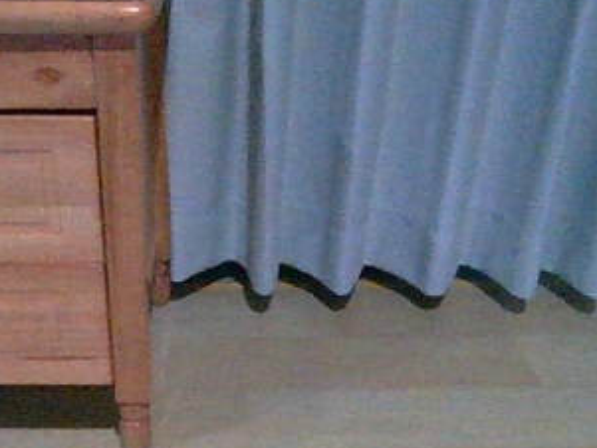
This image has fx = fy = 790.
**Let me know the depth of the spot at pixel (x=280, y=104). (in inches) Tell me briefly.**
Along the camera's viewing axis, the spot at pixel (x=280, y=104) is 40.6 in out.

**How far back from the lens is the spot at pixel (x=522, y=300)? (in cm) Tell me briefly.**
The spot at pixel (x=522, y=300) is at a depth of 124.8 cm.

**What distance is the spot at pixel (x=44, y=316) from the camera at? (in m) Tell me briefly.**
Relative to the camera, the spot at pixel (x=44, y=316) sits at a depth of 0.789 m.

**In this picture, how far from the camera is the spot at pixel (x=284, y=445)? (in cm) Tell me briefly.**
The estimated depth of the spot at pixel (x=284, y=445) from the camera is 92.4 cm.

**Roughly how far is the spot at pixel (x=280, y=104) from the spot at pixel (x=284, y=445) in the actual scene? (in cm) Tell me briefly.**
From the spot at pixel (x=280, y=104) to the spot at pixel (x=284, y=445) it is 42.7 cm.

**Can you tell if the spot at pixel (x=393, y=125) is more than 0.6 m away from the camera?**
yes

